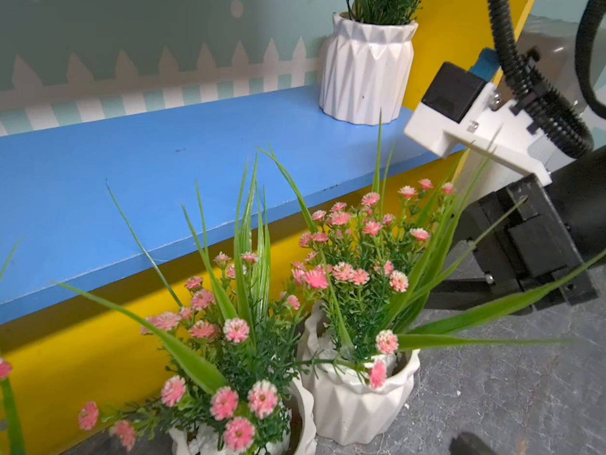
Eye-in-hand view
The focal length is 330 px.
Q1. Set the gripper width for the white ribbed pot at column 368, row 52: how wide is it, in centimeters?
A1. Looks like 9 cm.

Q2. Where along the depth axis is the white ribbed pot at column 368, row 52, counting from the camera, in centimeters?
A2. About 30 cm from the camera.

